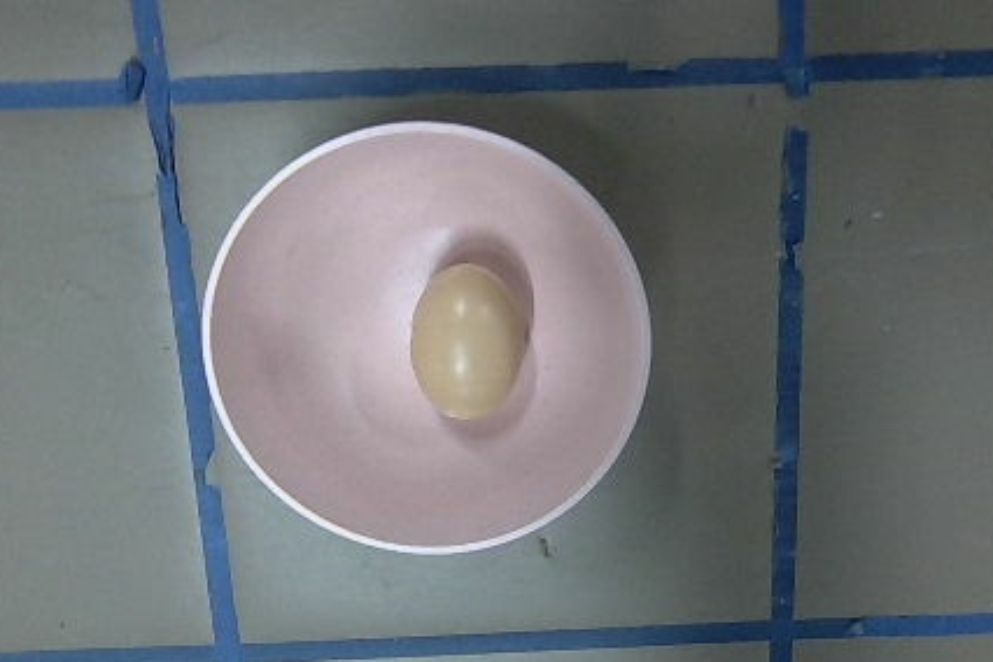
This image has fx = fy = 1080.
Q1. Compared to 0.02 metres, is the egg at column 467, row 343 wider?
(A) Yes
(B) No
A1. A

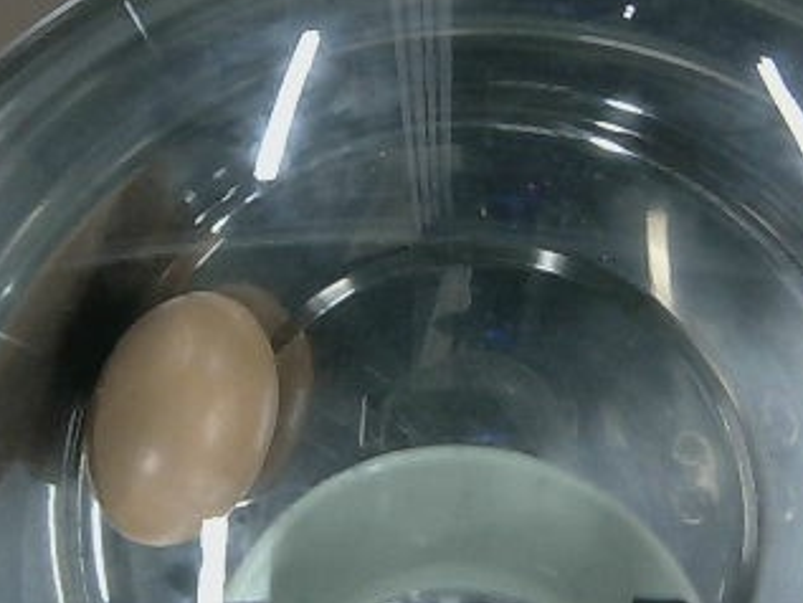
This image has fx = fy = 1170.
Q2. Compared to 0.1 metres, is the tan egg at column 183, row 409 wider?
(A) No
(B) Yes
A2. A

